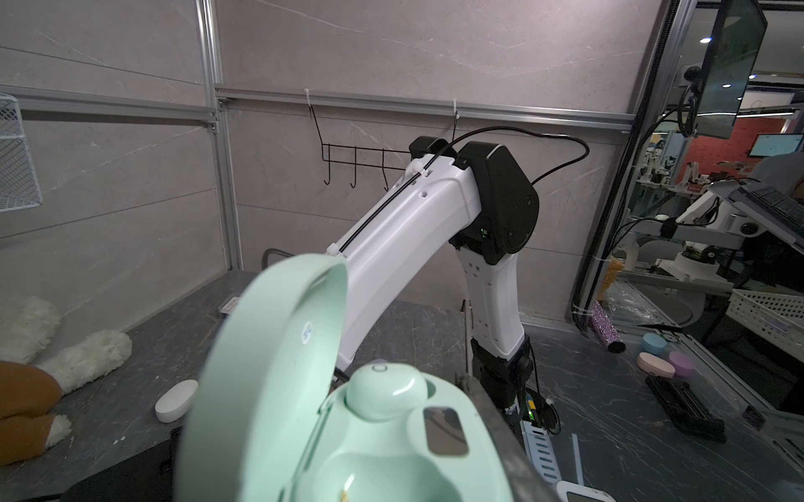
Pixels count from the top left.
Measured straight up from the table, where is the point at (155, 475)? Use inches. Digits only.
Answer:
9.2
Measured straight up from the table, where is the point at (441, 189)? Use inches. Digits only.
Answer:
15.0
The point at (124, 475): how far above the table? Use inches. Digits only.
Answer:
9.2
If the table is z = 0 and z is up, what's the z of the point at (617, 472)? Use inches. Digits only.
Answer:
0.0
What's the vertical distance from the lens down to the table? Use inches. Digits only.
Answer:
16.7
